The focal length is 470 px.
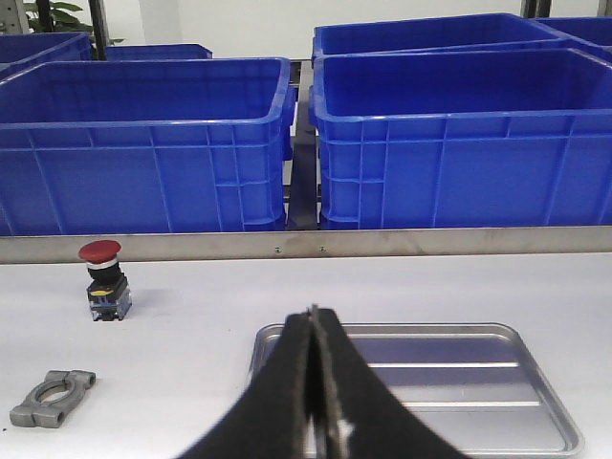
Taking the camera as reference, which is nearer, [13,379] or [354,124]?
[13,379]

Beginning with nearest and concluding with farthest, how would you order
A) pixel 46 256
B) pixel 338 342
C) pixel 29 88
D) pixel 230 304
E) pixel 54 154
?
pixel 338 342 → pixel 230 304 → pixel 54 154 → pixel 46 256 → pixel 29 88

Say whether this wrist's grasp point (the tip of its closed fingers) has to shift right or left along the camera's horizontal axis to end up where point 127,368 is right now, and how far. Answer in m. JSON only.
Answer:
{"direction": "left", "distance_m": 0.155}

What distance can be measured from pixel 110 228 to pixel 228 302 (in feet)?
0.67

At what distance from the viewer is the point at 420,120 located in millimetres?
508

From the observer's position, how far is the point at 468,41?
3.380 ft

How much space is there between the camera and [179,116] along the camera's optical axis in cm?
82.3

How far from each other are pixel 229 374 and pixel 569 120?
17.02 inches

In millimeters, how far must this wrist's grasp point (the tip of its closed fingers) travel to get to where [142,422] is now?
294

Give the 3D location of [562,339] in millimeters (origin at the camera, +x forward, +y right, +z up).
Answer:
(427, 234, -109)

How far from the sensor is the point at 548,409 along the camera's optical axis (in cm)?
34.9

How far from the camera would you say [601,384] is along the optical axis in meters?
0.38

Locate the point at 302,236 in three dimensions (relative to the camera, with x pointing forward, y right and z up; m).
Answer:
(0.582, 0.000, -0.022)

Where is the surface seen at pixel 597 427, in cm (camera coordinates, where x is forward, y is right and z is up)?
(33.6, 20.9, -14.9)

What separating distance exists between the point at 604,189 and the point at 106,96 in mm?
753

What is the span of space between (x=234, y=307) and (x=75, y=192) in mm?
251

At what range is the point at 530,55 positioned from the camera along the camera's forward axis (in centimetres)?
75.4

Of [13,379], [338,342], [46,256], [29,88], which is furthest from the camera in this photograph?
[29,88]

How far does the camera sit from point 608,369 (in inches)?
15.37

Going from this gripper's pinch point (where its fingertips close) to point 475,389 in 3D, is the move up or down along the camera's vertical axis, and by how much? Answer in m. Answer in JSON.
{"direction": "down", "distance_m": 0.101}

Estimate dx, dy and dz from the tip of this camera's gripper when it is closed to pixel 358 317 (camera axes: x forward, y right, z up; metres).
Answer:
(0.353, 0.052, -0.067)

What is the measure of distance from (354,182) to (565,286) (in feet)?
0.83

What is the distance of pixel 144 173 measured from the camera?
55.6cm

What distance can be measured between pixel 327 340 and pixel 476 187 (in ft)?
1.65

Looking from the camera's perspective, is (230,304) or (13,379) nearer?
(13,379)

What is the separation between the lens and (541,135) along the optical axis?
1.694ft
